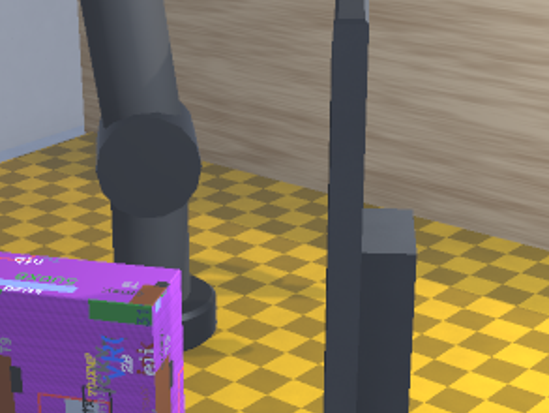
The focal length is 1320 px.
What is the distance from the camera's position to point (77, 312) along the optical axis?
32.75 inches

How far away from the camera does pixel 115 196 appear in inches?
41.31

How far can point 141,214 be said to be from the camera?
1057 mm

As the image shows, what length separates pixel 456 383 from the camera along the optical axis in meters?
1.055

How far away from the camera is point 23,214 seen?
55.44 inches

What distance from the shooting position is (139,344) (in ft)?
2.720
